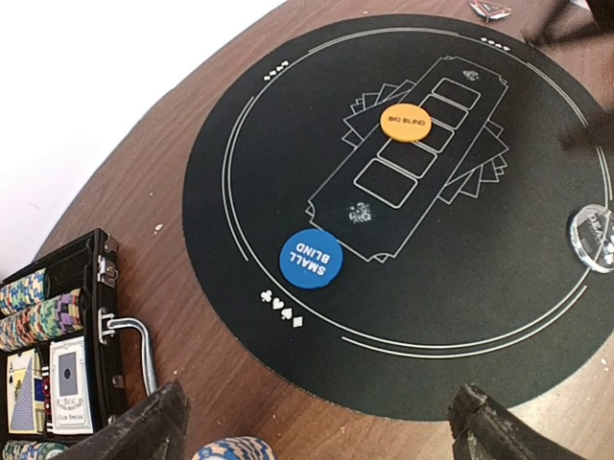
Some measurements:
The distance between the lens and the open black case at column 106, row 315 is 236 mm.
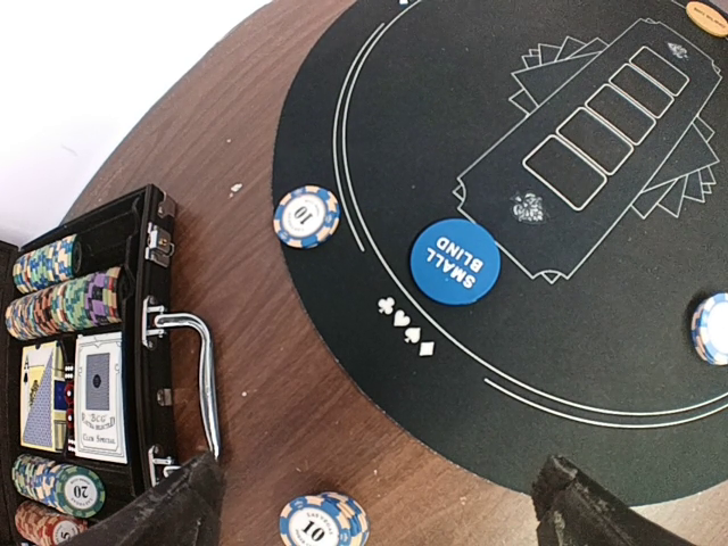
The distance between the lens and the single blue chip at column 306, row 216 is 224 mm.
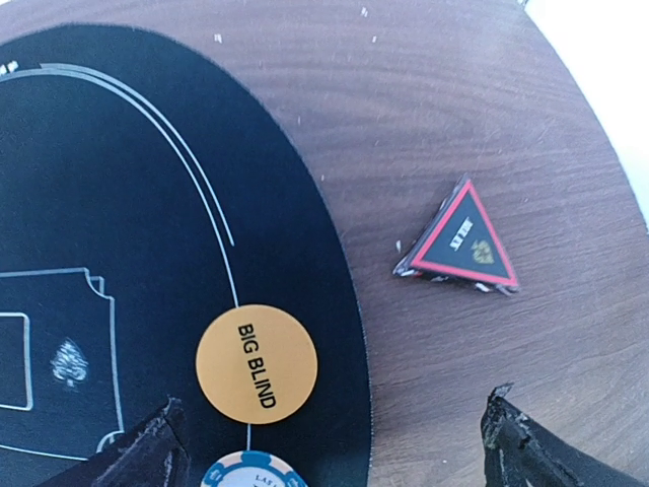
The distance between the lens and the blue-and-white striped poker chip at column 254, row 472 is 105 mm.
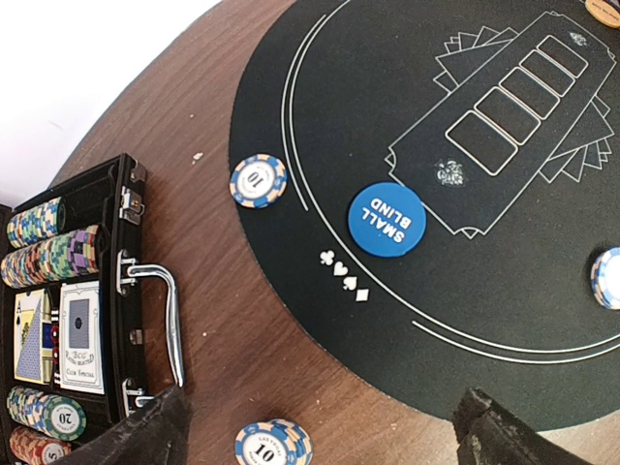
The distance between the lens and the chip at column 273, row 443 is 166 mm.
